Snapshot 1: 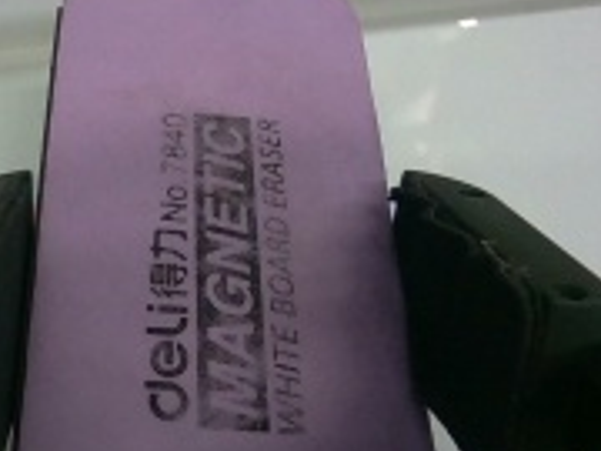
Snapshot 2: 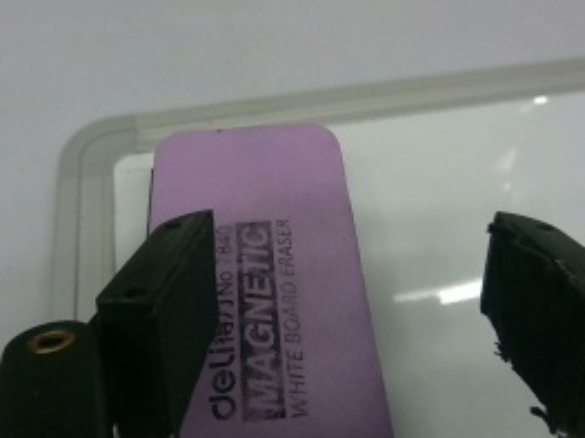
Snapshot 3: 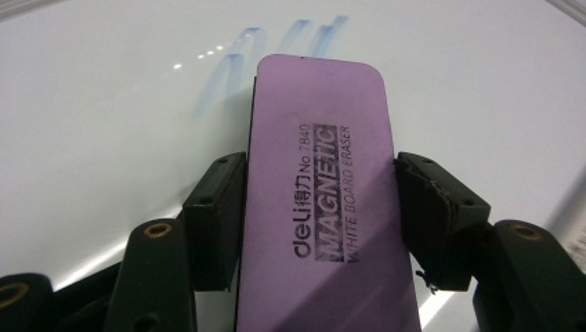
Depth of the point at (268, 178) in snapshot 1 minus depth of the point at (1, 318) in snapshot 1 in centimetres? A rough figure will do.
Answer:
2 centimeters
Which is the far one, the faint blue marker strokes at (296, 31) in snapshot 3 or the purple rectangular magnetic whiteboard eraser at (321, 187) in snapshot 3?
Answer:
The faint blue marker strokes
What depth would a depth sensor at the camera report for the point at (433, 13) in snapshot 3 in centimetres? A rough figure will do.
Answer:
19 centimeters
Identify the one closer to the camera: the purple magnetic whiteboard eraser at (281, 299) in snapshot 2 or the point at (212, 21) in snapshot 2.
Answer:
The purple magnetic whiteboard eraser at (281, 299) in snapshot 2
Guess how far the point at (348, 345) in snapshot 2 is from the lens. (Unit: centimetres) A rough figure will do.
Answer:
10 centimeters
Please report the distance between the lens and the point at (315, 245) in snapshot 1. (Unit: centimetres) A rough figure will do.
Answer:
9 centimeters
